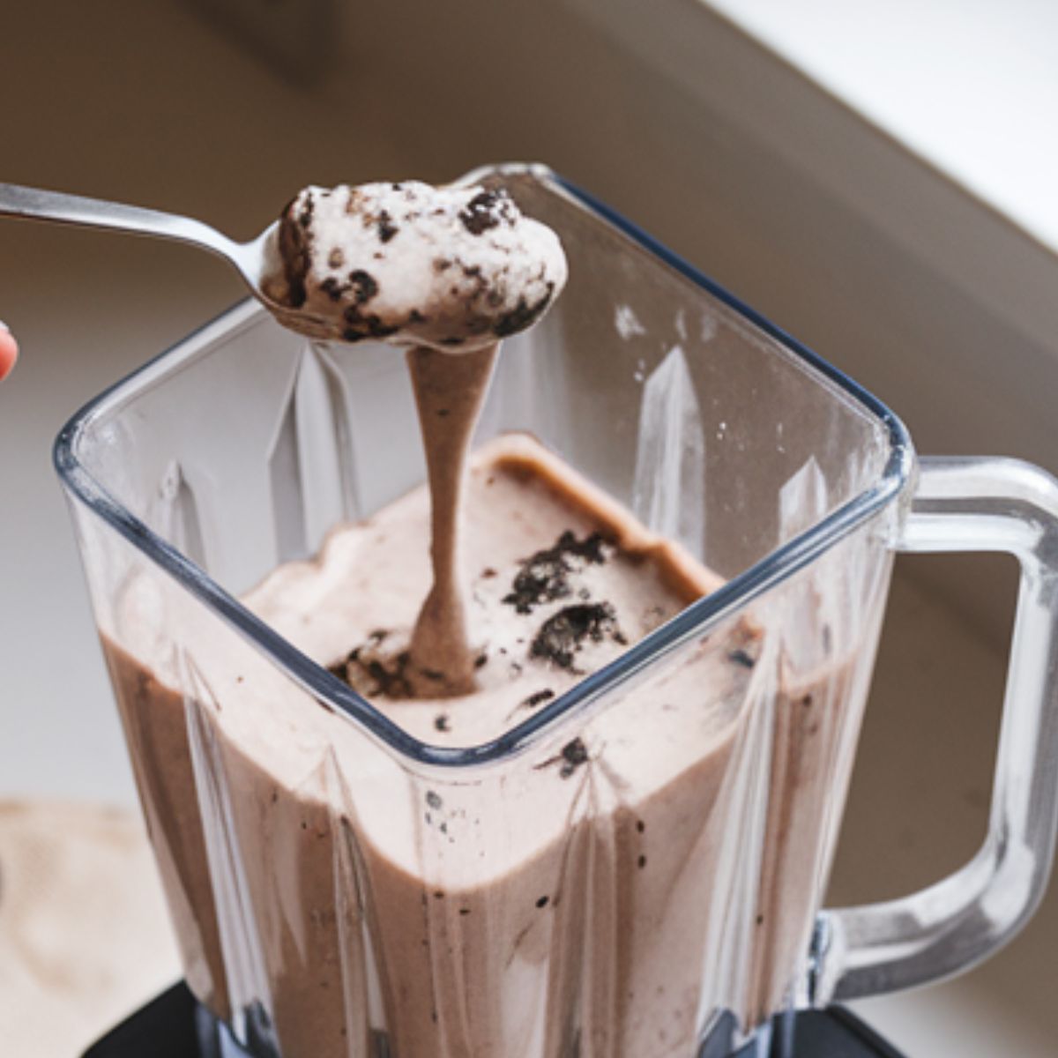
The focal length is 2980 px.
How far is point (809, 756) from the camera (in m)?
0.633
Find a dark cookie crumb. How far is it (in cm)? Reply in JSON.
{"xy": [552, 570], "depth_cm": 67.9}
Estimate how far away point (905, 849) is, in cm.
86.4
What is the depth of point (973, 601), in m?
0.881
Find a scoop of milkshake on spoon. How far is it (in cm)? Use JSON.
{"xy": [445, 333], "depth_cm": 59.3}
